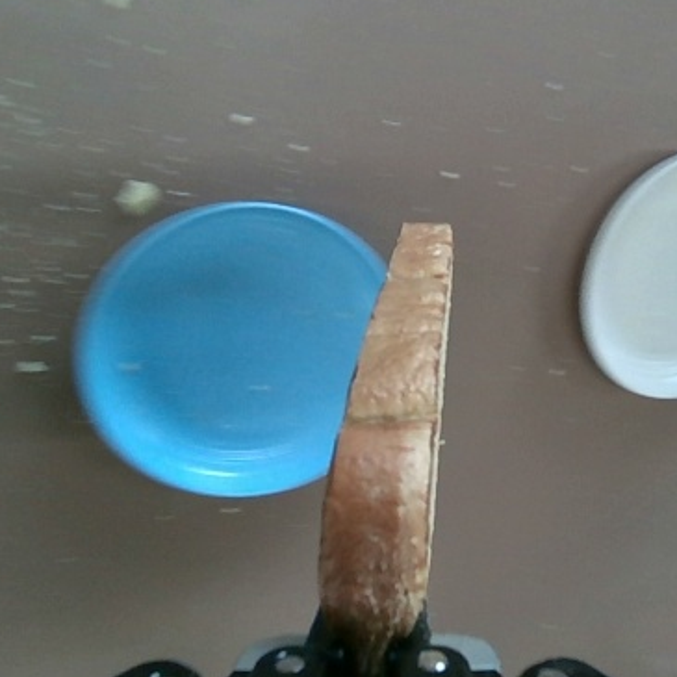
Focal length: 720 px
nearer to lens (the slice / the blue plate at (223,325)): The slice.
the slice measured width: 0.017 meters.
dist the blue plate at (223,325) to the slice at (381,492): 0.369 meters.
